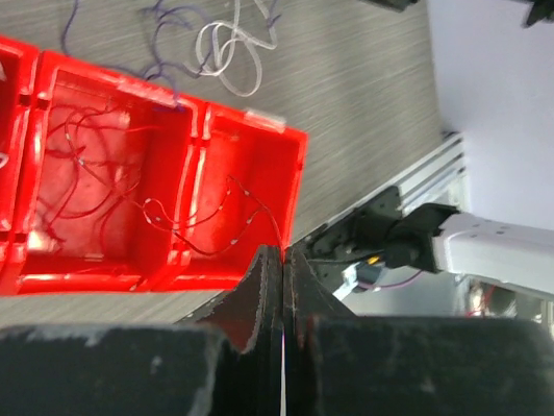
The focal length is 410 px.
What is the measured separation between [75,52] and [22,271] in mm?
182

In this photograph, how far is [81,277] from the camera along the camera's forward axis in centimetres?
33.3

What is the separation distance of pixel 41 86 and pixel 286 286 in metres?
0.243

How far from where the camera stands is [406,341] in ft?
0.109

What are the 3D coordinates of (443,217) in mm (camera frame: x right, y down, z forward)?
(205, 12, 497)

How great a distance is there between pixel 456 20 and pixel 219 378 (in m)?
0.762

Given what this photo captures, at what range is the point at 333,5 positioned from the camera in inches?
20.13

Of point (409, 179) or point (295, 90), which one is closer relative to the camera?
point (295, 90)

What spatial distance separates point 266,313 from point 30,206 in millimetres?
248

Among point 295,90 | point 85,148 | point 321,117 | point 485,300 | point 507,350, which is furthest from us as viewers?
point 485,300

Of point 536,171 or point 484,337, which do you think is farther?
point 536,171

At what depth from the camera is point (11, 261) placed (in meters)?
0.273

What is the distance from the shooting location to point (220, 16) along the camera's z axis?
0.418 metres

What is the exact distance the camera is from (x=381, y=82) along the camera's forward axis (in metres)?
0.591

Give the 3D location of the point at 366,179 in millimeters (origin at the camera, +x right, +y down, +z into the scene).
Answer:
(132, -42, 604)

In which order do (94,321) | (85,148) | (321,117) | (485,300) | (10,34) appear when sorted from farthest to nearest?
(485,300), (321,117), (94,321), (85,148), (10,34)

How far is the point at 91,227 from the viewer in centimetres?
37.1

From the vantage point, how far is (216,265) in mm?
449

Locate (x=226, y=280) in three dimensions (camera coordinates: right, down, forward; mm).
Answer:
(-52, 75, 424)

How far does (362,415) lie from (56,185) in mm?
374

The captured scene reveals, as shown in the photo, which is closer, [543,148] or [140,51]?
[140,51]

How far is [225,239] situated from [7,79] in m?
0.253

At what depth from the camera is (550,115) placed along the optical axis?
624 millimetres
